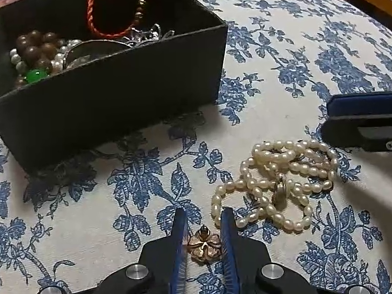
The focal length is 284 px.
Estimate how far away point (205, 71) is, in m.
0.15
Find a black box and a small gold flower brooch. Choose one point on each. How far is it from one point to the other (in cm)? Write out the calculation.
Black box: pixel (104, 92), depth ≈ 12.8 cm
Small gold flower brooch: pixel (203, 242), depth ≈ 12.6 cm
Gap across the image ≈ 8.5 cm
Depth gap = 12.8 - 12.6 = 0.2 cm
Straight-line distance = √(gap across the image² + depth gap²) = √(8.5² + 0.2²) = 8.5 cm
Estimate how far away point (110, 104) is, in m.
0.14
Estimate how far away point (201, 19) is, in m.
0.15
